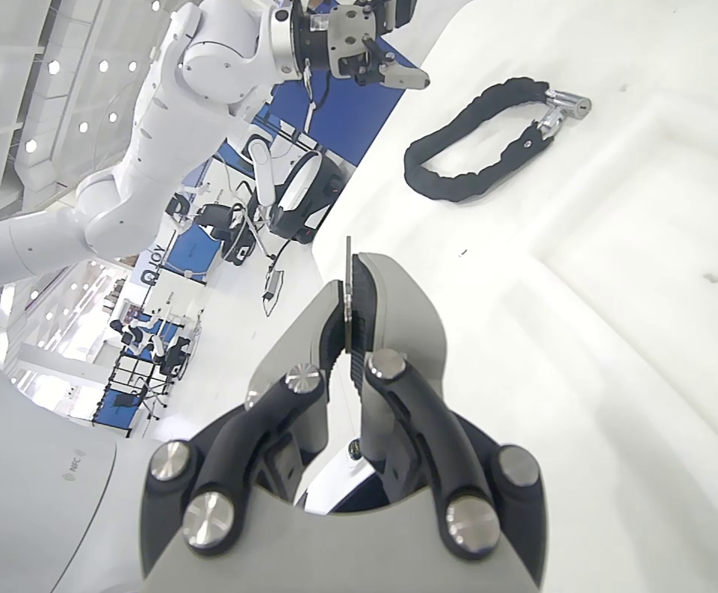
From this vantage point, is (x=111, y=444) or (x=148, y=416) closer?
(x=111, y=444)

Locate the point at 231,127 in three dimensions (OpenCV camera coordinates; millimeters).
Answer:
(-159, -220, 443)

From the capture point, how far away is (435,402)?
0.262ft

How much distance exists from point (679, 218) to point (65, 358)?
6.770 metres

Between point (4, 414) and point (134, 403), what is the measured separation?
192.78 inches

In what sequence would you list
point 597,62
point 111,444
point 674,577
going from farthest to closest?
point 111,444 > point 597,62 > point 674,577

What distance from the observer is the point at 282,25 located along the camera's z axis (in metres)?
0.361

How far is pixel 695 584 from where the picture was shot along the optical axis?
0.172m

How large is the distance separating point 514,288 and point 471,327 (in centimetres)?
5.3

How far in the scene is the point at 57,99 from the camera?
14.705 ft

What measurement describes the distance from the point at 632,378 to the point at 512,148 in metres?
0.261

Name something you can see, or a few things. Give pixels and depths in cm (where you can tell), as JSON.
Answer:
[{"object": "thin metal key", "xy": [349, 283]}, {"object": "lock", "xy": [468, 146], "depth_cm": 47.8}]

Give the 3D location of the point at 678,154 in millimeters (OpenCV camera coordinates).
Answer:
(233, -103, 258)

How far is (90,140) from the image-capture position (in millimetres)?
5544

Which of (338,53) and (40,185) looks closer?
(338,53)

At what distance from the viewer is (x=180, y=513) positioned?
0.063 m

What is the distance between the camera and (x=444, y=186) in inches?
18.03

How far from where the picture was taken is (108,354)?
5.206 metres
